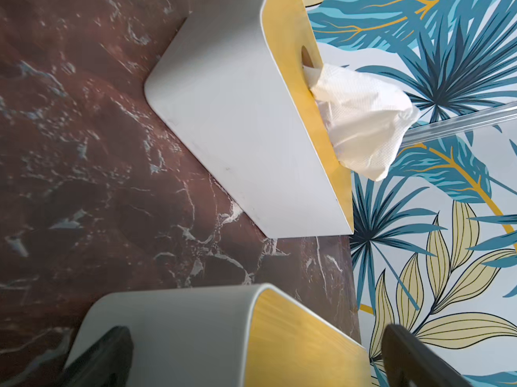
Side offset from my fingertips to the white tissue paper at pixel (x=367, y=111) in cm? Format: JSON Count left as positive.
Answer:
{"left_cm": -8.6}
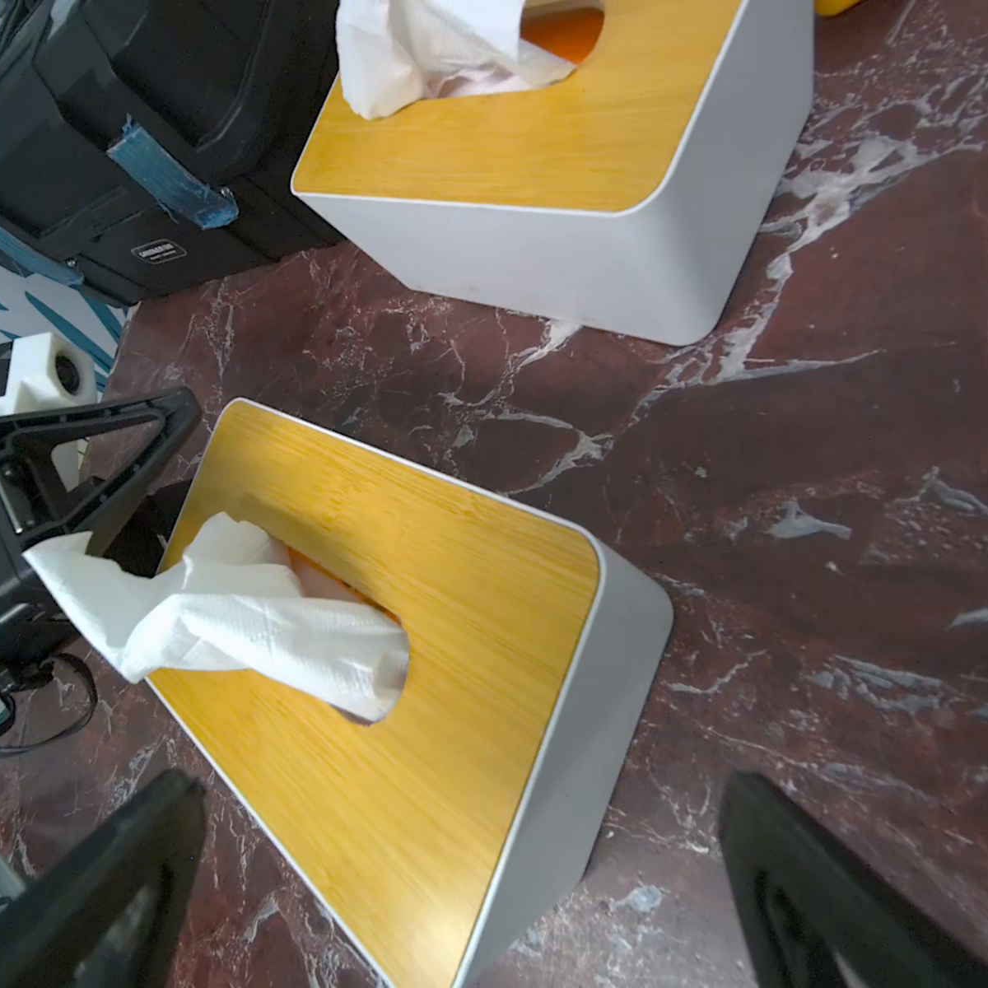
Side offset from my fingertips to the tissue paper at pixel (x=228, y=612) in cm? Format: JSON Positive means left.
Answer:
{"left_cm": 6.8}
